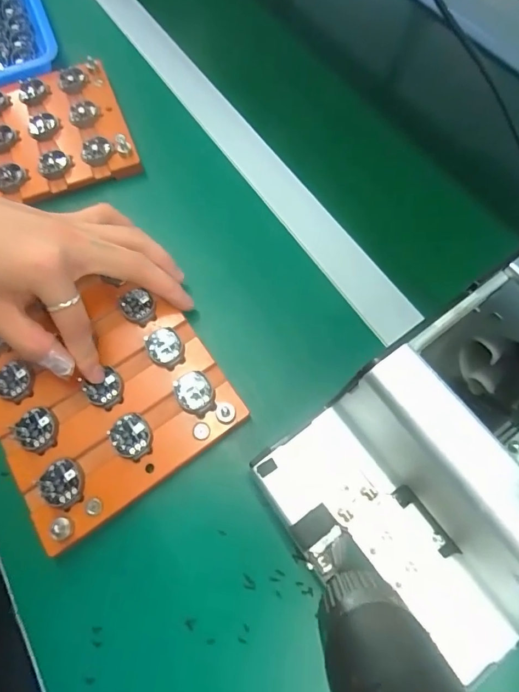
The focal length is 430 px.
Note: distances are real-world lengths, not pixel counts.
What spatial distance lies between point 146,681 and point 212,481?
10.9cm

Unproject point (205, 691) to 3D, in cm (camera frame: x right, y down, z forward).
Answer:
(-3.2, 18.9, 27.0)

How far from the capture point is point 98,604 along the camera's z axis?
0.28 metres

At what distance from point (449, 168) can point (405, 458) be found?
1.753ft

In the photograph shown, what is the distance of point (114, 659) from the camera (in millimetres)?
274

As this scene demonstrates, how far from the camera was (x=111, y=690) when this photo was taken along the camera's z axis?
0.883 ft

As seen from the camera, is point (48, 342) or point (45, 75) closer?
point (48, 342)

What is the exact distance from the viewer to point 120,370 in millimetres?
311

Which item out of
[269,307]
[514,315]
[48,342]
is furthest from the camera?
[269,307]

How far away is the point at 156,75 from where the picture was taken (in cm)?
42.6

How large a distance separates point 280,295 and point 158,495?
180mm

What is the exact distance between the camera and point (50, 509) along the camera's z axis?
0.28 meters

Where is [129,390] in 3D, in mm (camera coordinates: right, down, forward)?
(-93, 29, 307)

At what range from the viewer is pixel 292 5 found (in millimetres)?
862

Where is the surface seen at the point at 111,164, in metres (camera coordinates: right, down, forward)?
(-0.134, -0.165, 0.364)

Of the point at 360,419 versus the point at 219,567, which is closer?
the point at 360,419

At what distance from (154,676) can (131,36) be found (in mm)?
571

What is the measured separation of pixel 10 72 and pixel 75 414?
35.5 centimetres

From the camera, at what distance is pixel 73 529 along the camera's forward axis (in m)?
0.28

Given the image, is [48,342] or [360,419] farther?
[48,342]

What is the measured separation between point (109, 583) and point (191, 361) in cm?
14.7

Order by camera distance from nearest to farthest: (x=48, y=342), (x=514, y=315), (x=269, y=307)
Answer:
(x=514, y=315) < (x=48, y=342) < (x=269, y=307)

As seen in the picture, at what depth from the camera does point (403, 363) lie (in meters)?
0.18
